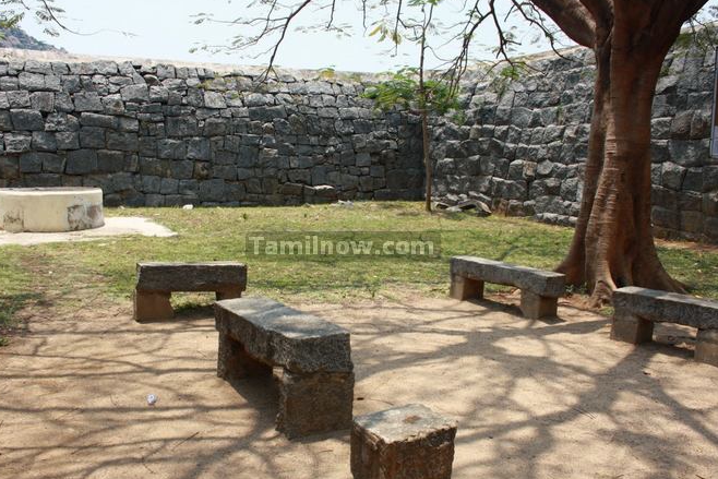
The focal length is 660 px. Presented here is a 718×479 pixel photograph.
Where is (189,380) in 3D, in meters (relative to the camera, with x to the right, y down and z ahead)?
(-1.02, 0.84, 3.93)

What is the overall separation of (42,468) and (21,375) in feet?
4.24

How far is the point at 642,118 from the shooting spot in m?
6.22

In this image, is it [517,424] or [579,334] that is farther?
[579,334]

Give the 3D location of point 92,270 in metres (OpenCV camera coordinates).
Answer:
(-2.80, 0.32, 6.88)

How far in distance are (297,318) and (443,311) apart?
252 centimetres

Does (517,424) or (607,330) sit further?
(607,330)

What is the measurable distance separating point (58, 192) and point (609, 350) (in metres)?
7.94

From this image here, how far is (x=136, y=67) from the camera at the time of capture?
13.3m

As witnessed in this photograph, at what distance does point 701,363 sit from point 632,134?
8.27 ft

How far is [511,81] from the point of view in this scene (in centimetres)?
1337

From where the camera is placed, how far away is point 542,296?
5555mm

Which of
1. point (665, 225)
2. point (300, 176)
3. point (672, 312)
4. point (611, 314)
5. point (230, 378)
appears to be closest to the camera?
point (230, 378)

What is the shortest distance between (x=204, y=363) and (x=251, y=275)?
268 cm

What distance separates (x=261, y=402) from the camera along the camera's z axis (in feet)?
11.9

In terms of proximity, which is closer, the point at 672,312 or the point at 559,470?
the point at 559,470

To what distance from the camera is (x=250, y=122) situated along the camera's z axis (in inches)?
560

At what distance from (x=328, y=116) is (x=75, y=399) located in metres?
12.1

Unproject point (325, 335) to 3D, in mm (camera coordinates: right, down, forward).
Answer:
(-161, 463, 3187)

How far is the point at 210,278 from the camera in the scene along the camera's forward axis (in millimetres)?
5228

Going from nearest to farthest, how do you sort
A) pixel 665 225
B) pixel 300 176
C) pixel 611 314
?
pixel 611 314 → pixel 665 225 → pixel 300 176

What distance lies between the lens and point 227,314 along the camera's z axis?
3884 mm

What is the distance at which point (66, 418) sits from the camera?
131 inches
